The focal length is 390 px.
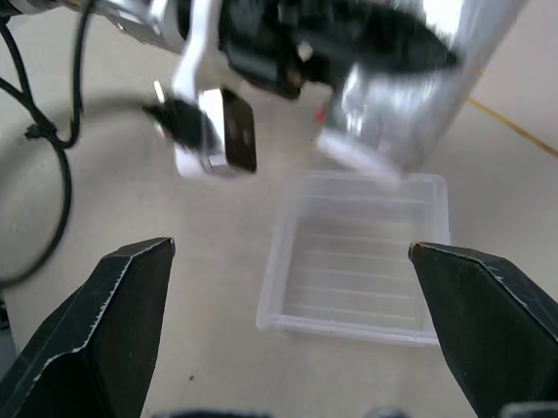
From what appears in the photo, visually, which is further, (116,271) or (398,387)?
(398,387)

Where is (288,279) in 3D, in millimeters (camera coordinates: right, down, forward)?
(6, 49, 269)

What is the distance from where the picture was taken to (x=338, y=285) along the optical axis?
261 mm

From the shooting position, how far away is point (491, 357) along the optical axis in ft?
0.241

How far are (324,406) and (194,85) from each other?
0.630ft

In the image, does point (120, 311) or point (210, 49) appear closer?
point (120, 311)

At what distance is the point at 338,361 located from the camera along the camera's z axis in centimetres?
23.8

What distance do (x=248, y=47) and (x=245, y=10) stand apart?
0.015 meters

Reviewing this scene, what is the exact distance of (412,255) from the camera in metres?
0.105

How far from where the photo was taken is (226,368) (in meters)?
0.245

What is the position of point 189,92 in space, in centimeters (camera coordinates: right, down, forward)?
(-4.2, -5.5, 18.2)

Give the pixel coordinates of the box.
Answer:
(355, 266)

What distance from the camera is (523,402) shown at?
0.067m

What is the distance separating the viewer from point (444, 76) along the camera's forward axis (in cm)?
15.4

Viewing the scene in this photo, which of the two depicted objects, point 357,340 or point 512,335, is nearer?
point 512,335

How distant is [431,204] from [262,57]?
0.550 ft

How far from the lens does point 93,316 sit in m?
0.061

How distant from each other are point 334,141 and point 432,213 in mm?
136
